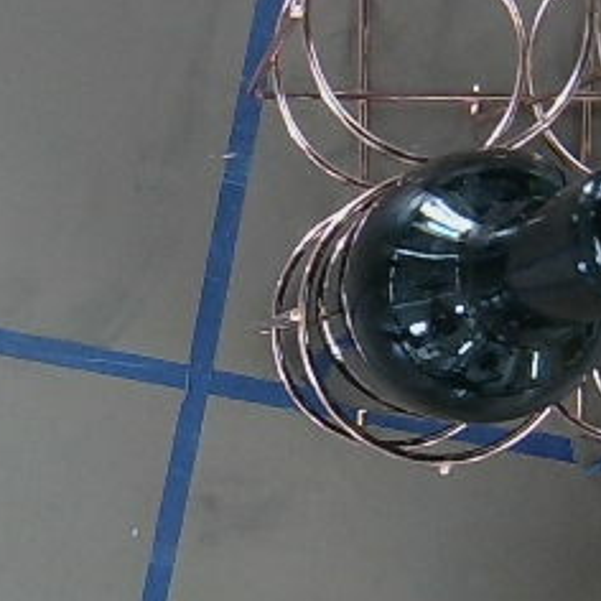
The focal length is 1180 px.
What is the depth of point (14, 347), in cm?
45.7
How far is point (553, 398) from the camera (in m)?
0.309
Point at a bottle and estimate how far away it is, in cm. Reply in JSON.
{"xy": [495, 276], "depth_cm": 27.0}
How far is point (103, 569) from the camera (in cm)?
46.8
